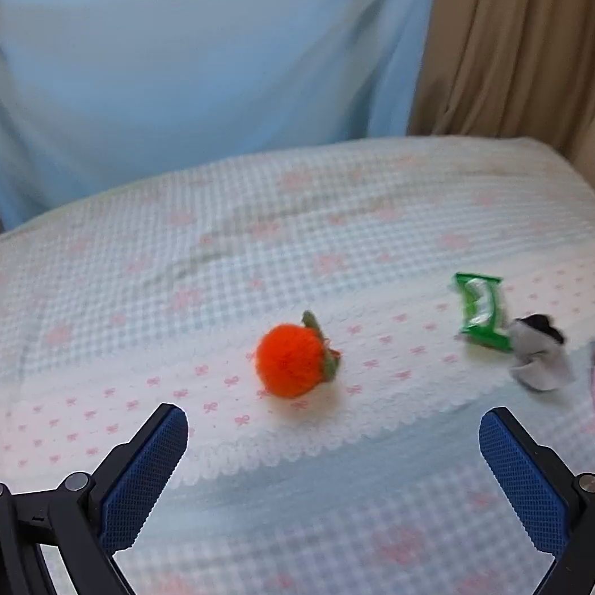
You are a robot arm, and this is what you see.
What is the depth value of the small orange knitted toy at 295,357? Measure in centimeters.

The small orange knitted toy at 295,357 sits about 33.6 centimeters away.

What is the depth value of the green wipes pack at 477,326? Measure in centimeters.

The green wipes pack at 477,326 sits about 40.3 centimeters away.

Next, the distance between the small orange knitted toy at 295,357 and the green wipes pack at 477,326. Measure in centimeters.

Around 22.6 centimeters, point to point.

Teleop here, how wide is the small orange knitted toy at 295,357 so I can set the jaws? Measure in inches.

About 3.1 inches across.

